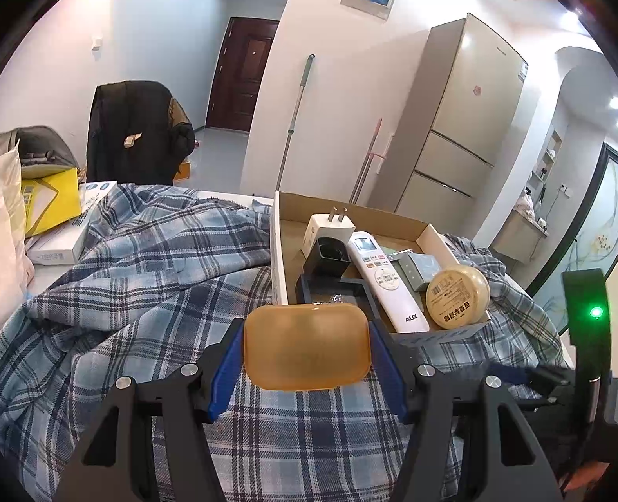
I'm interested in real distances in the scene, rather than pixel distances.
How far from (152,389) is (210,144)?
337.1 centimetres

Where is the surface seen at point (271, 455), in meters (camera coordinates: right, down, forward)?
(-0.023, 0.126, 0.108)

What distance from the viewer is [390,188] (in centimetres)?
140.1

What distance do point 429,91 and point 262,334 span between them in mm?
1487

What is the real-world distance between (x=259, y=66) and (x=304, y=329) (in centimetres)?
424.8

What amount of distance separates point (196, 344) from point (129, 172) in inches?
50.23

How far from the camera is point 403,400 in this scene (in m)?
0.06

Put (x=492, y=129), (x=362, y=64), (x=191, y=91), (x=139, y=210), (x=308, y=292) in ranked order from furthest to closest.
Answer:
1. (x=191, y=91)
2. (x=362, y=64)
3. (x=492, y=129)
4. (x=139, y=210)
5. (x=308, y=292)

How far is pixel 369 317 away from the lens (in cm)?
20.6

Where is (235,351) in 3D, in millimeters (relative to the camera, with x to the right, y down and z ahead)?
(-30, 41, 89)

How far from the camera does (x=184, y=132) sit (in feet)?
3.41

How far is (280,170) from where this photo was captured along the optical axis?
156.4 centimetres

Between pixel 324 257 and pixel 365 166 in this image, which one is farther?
pixel 365 166

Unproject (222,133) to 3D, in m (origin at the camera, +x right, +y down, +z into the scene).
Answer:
(-1.411, -1.947, 3.447)

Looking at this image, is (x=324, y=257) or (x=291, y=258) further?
(x=291, y=258)

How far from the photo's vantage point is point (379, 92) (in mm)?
1275

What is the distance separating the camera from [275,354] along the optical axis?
3.94 inches

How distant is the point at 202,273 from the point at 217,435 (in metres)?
0.14

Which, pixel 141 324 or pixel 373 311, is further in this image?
pixel 373 311

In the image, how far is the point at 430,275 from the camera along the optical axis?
261 millimetres

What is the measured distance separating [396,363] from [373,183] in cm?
173.3

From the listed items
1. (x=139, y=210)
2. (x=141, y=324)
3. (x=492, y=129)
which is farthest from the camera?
(x=492, y=129)

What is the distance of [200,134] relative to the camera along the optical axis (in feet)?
10.39
